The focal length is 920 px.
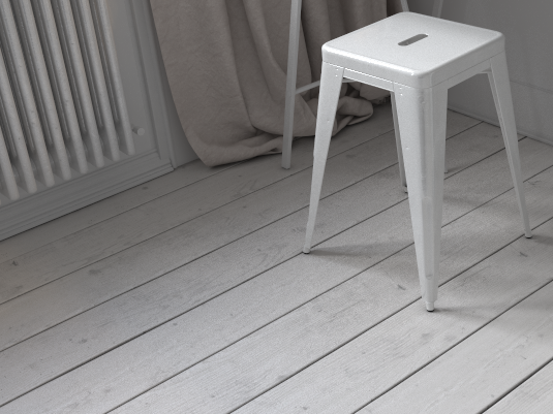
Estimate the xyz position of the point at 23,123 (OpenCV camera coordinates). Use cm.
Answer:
(-62, -21, 234)

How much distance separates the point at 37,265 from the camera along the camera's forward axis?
2335 mm

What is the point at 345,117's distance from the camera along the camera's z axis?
9.55 ft

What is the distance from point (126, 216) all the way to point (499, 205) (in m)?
1.00

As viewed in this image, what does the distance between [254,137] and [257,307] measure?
2.61 ft

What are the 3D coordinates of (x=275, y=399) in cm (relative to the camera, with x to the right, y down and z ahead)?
(0, 38, 181)

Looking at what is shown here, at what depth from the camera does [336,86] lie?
2001 millimetres

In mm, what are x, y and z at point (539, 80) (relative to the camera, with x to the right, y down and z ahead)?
(763, -371, 2618)

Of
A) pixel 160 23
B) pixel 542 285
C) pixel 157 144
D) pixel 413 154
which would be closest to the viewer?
pixel 413 154

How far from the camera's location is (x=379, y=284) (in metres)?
2.11

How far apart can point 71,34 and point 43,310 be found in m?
0.67

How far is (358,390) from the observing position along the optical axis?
180 cm

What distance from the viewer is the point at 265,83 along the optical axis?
2695mm

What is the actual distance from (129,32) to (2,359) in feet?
3.18

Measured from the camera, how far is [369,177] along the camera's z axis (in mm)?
2585

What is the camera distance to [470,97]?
287cm

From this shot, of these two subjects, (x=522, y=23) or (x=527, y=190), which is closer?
(x=527, y=190)

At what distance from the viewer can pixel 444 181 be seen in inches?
99.2

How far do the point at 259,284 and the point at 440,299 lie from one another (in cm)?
43

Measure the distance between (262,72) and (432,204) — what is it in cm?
93

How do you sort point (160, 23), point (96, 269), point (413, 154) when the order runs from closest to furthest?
1. point (413, 154)
2. point (96, 269)
3. point (160, 23)

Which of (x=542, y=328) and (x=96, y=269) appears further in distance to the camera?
(x=96, y=269)

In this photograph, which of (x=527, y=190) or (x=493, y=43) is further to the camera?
(x=527, y=190)
